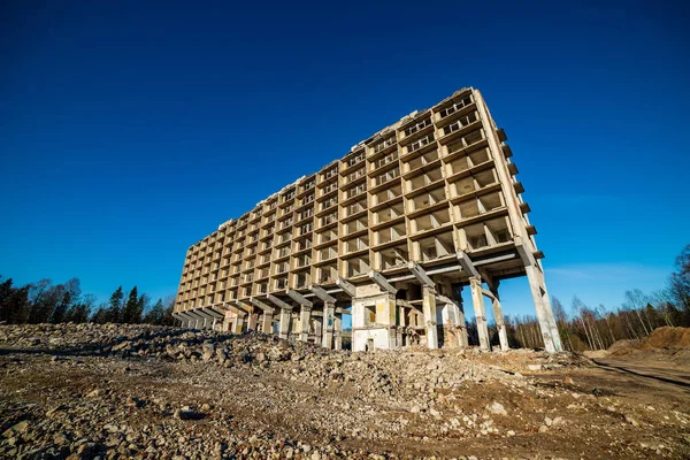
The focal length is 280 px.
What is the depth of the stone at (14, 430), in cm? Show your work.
Opposite edges: (2, 434), (29, 424)
Real span ≈ 41.5 cm
Apparent span = sqrt((29 - 2)^2 + (434 - 424)^2) = 29 px
Distance = focal length * real span / apparent span = 280 * 41.5 / 29 = 400.7 cm
